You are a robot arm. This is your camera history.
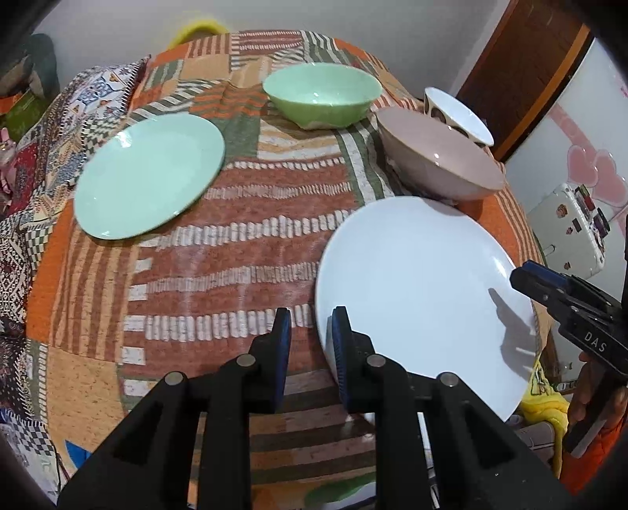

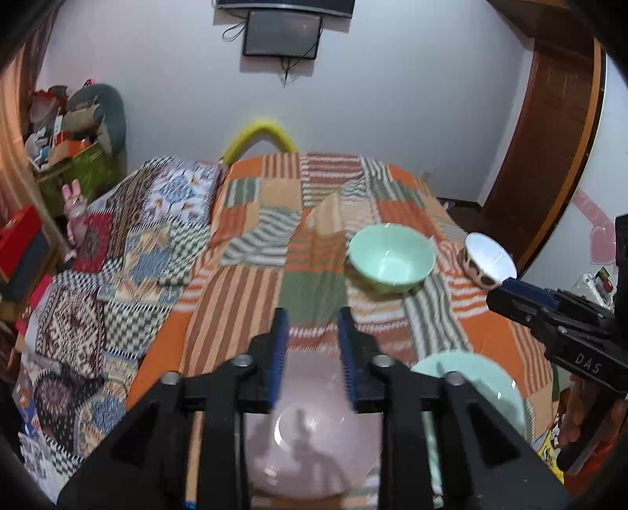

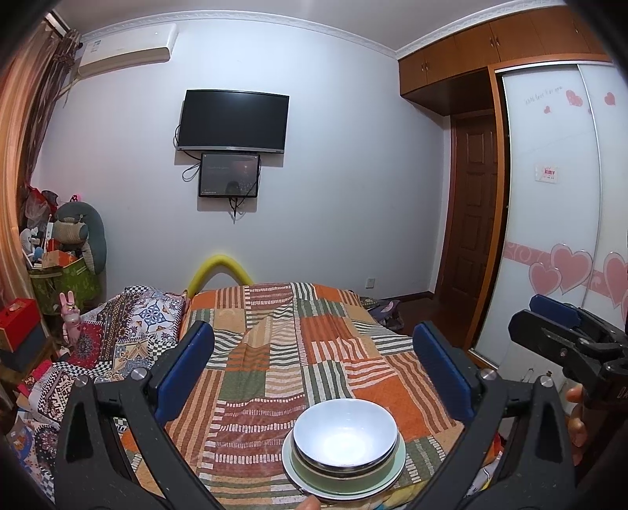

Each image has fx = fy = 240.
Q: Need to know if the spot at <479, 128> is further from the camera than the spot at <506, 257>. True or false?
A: true
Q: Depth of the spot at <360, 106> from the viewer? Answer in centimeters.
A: 170.6 cm
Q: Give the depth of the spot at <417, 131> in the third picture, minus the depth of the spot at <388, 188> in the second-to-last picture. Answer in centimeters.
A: 128.7 cm
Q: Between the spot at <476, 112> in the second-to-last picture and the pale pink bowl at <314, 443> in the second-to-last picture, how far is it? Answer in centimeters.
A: 222.3 cm
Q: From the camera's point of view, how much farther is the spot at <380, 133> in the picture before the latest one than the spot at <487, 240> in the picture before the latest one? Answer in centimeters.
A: 99.2 cm
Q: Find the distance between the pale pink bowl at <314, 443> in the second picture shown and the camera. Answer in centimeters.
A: 20.1 cm
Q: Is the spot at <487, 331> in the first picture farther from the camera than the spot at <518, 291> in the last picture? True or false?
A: false
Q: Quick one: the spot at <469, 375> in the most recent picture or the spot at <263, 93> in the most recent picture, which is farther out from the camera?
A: the spot at <263, 93> in the most recent picture
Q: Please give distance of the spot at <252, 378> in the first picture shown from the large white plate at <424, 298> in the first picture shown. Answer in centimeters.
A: 13.1 cm
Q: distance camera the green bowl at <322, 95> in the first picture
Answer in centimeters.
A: 28.5 cm
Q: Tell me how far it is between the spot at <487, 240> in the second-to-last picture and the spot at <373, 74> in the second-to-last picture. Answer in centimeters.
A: 127.1 cm
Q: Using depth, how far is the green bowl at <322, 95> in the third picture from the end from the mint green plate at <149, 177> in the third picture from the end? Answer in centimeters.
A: 24.7 cm
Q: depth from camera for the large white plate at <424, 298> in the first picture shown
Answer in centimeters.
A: 15.7 cm
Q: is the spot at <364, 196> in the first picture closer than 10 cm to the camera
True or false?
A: false
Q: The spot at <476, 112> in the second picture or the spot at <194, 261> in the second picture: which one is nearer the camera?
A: the spot at <194, 261> in the second picture
